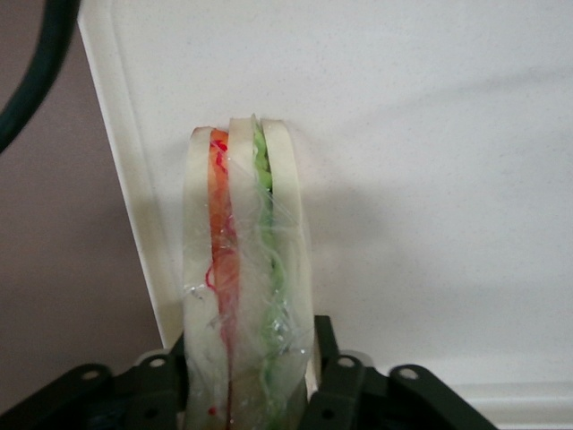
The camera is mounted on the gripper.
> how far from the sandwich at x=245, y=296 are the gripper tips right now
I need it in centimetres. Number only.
4.9
